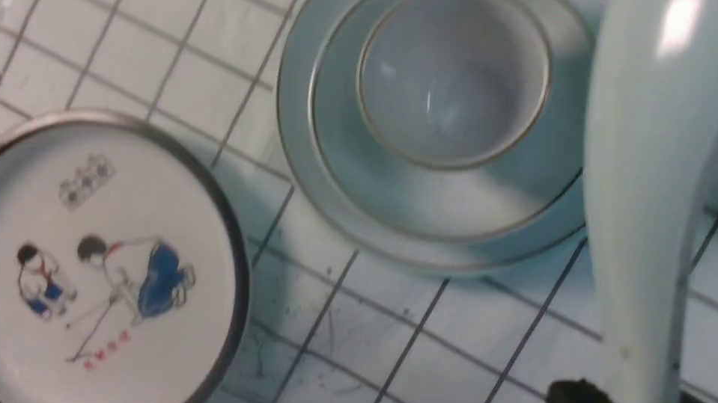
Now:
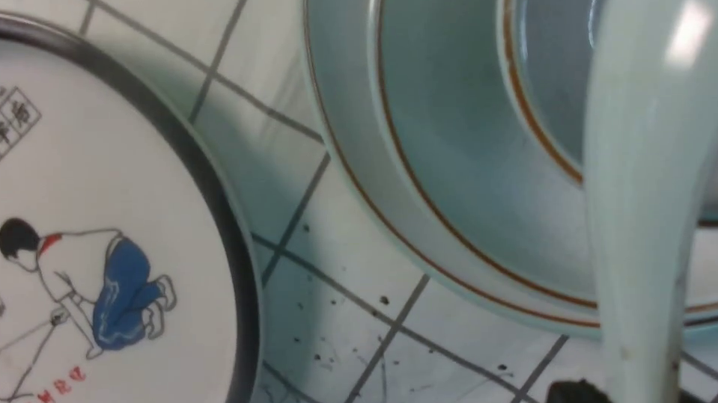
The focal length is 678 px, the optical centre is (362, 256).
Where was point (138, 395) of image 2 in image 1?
[167, 349]
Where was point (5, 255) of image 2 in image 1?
[81, 259]
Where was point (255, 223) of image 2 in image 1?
[248, 230]
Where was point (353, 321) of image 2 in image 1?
[310, 286]
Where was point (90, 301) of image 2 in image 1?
[138, 286]
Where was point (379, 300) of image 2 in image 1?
[326, 270]
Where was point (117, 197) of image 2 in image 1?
[161, 217]
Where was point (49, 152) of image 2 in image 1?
[119, 191]
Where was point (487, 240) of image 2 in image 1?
[377, 210]
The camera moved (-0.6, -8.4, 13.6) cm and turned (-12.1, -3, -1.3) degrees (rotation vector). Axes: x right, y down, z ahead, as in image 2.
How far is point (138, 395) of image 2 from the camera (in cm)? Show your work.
Match in image 1: (167, 349)
Lens distortion: small
Without the rotation = (167, 349) rotated by (12.1, 3, 1.3) degrees = (206, 201)
Parallax in y = 201 − 395 = -194 px
Pixels from centre = 201 − 256 = -55 px
Depth = (focal length × move down − pixels from centre × move ahead) / parallax = (678 × (-8.4) − (-55) × 13.6) / (-194) = (-5695.2 − (-748)) / (-194) = -4947.2 / (-194) = 25.5 cm
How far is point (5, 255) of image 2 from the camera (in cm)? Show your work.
Match in image 1: (81, 259)
Lens distortion: small
Without the rotation = (81, 259) rotated by (12.1, 3, 1.3) degrees = (118, 109)
Parallax in y = 109 − 255 = -146 px
Pixels from centre = 109 − 256 = -147 px
Depth = (focal length × move down − pixels from centre × move ahead) / parallax = (678 × (-8.4) − (-147) × 13.6) / (-146) = (-5695.2 − (-1999.2)) / (-146) = -3696 / (-146) = 25.3 cm
